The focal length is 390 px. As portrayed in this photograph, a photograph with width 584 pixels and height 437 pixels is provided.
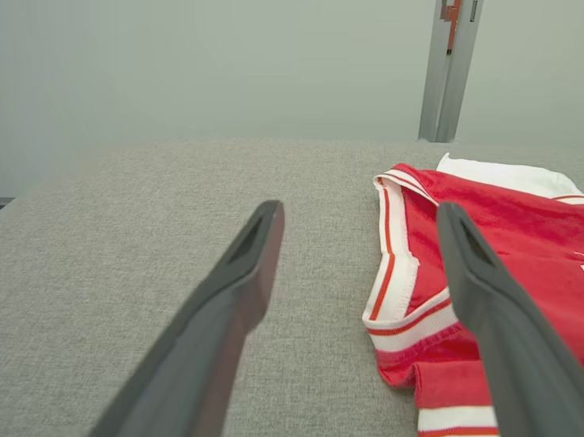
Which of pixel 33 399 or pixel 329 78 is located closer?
pixel 33 399

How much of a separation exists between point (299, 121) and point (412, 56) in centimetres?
24.5

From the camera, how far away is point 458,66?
648mm

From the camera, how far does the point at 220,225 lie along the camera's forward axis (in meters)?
0.311

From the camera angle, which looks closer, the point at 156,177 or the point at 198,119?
the point at 156,177

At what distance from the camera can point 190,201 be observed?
345mm

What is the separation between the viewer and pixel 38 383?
218mm

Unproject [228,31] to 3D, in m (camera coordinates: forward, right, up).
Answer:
(0.666, -0.109, 0.326)

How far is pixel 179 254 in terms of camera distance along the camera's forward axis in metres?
0.289

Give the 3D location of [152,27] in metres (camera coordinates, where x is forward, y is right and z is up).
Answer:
(0.679, -0.239, 0.332)

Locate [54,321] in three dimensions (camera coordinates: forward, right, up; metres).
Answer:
(0.251, -0.139, -0.061)

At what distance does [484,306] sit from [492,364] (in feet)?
0.036

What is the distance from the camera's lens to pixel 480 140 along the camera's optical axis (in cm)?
72.3

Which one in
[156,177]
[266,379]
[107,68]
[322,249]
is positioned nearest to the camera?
[266,379]

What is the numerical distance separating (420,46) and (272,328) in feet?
1.957

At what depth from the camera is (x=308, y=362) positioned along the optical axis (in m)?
0.211

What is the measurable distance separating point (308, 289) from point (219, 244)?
0.081 meters

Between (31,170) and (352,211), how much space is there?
0.833 metres

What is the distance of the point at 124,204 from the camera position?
1.153 ft

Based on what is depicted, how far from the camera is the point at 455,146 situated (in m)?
0.427

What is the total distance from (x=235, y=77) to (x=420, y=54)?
340 mm

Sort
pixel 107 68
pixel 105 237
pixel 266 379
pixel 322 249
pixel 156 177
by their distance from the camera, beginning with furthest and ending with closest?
pixel 107 68 > pixel 156 177 > pixel 105 237 > pixel 322 249 > pixel 266 379

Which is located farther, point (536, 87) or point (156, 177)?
point (536, 87)
